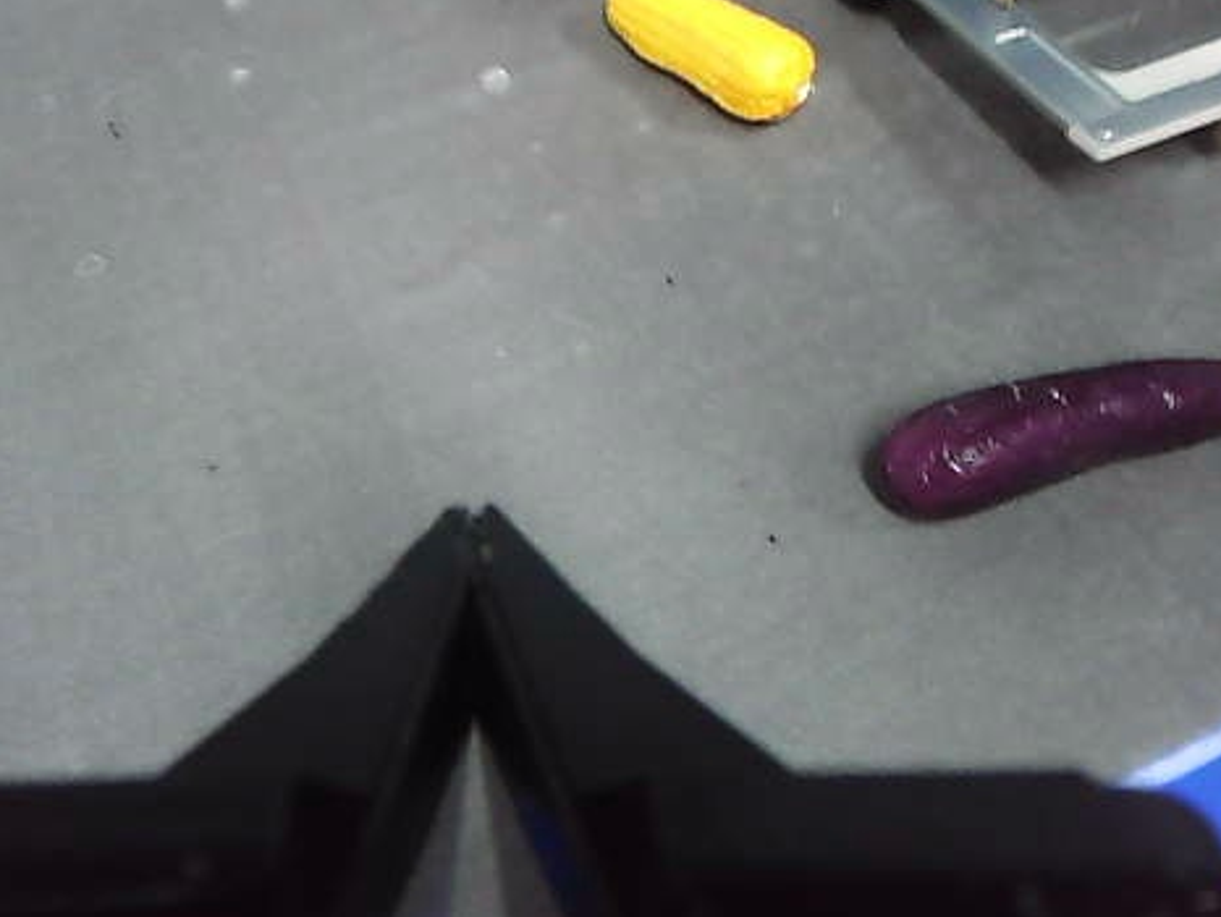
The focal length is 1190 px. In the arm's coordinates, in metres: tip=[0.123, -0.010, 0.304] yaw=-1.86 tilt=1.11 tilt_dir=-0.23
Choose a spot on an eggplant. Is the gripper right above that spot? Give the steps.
Eggplant: pixel (1067, 428)
Where the gripper would land: below the image
Offset right in the image ≈ 0.177 m
Offset up in the image ≈ 0.190 m
Image right, in the arm's axes = (cos(yaw), sin(yaw)) = (cos(-1.86), sin(-1.86)) = (-0.285, -0.958)
Image up, in the arm's axes = (-sin(yaw), cos(yaw)) = (0.958, -0.285)
Move = offset right × image right + offset up × image up = 0.177 × (-0.285, -0.958) + 0.190 × (0.958, -0.285) = (0.132, -0.224) m
Target = tip + move = (0.123, -0.010) + (0.132, -0.224) = (0.255, -0.234) m
Distance to move = √(0.132² + (-0.224)²) = 0.260 m
Lined up (within 0.02 m)? 0.260 ≥ 0.02, so no
